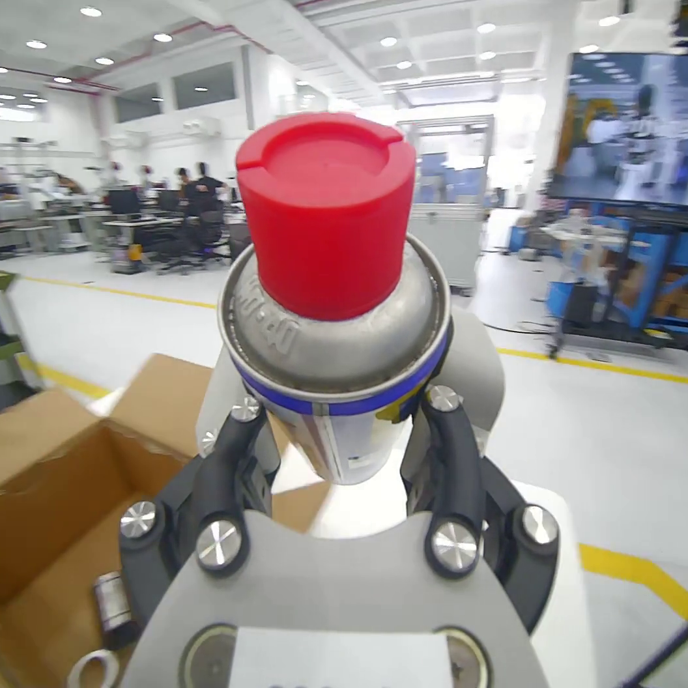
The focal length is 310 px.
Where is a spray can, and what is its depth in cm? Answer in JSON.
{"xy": [334, 365], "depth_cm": 7.1}
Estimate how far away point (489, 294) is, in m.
3.284
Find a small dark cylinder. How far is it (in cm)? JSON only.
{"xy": [111, 595], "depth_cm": 32.7}
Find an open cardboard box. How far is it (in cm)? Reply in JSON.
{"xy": [28, 483], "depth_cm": 36.4}
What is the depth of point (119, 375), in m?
1.856
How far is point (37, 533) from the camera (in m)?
0.375
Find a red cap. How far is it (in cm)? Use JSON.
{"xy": [327, 221], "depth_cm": 5.1}
